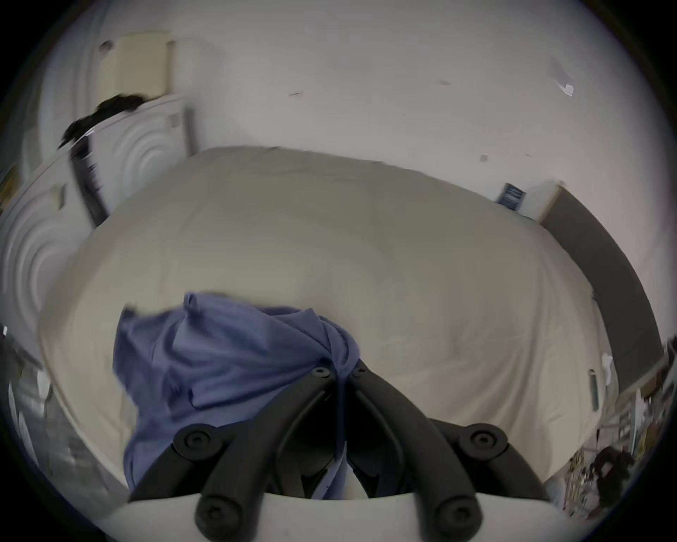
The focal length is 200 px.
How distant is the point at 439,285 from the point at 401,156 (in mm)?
838

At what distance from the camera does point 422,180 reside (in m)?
0.667

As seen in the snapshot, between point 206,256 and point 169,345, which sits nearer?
point 169,345

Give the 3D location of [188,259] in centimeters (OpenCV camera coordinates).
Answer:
(-25.7, -2.1, 28.1)

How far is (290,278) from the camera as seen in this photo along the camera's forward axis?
0.285m

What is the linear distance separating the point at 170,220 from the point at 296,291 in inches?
14.24

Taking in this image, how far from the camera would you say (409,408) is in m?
0.060

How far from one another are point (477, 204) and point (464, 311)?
559 mm

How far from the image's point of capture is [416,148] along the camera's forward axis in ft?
2.717

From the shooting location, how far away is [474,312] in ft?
0.924

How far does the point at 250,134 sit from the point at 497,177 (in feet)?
4.540

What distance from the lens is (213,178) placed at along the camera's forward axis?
488 millimetres

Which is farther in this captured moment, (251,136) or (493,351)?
(251,136)

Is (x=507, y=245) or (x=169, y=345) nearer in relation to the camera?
(x=169, y=345)

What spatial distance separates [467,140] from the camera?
74.1 centimetres

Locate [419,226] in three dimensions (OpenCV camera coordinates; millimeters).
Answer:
(182, -104, 424)

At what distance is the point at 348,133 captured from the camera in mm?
815
